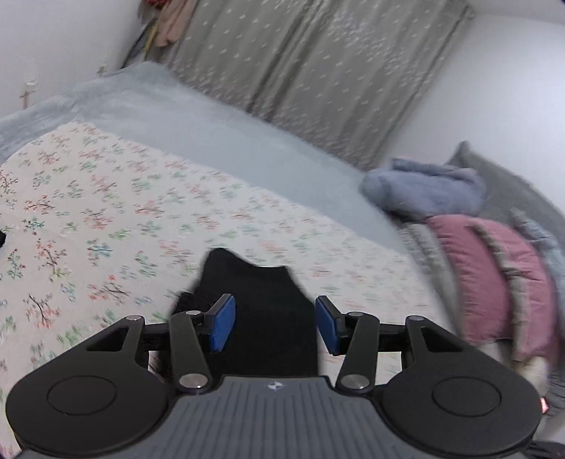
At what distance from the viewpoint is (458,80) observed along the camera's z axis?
178.8 centimetres

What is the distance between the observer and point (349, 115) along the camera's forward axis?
2241mm

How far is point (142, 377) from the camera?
0.183ft

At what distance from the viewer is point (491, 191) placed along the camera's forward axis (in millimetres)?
1166

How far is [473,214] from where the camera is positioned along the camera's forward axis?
113.5 centimetres

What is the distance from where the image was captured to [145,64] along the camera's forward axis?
1.082 meters

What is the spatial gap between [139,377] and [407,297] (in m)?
0.740

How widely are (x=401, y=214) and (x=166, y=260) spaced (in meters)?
0.987

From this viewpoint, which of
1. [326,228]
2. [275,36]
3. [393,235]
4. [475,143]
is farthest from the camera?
[275,36]

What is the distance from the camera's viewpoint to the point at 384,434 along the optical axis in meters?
0.042

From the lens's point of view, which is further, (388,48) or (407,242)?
(388,48)

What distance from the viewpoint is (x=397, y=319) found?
0.576 m

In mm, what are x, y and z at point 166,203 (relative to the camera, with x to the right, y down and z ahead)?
(-220, -50, 489)

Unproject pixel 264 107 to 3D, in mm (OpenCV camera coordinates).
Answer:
(-146, -1035, 2158)

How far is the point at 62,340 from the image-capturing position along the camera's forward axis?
21.7 cm

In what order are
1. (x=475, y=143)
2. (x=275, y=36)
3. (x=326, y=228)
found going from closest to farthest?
1. (x=326, y=228)
2. (x=475, y=143)
3. (x=275, y=36)

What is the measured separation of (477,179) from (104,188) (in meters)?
1.597

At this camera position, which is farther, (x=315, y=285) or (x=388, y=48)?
(x=388, y=48)

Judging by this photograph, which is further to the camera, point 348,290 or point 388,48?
point 388,48

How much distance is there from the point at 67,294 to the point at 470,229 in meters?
1.118

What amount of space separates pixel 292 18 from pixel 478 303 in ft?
7.513

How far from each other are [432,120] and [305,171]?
174.9 centimetres

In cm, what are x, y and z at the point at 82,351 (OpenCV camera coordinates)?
(-6.0, 3.6, 6.0)
